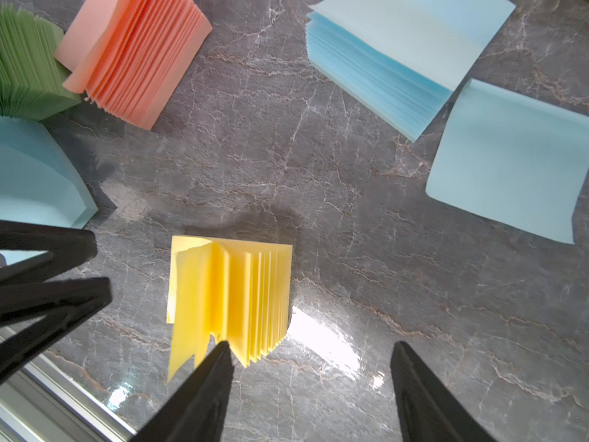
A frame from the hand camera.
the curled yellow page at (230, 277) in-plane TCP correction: left 0.039 metres and up 0.009 metres
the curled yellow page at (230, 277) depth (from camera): 0.120 metres
